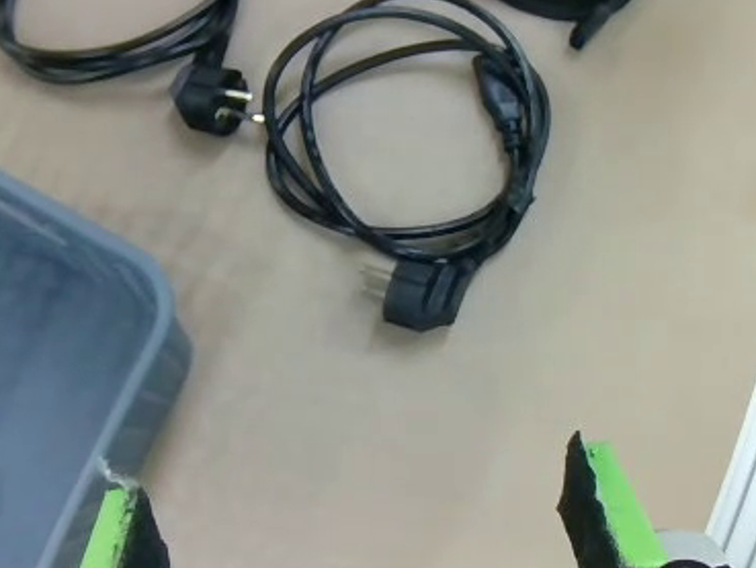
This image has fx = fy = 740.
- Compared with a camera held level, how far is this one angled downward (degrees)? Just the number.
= 78
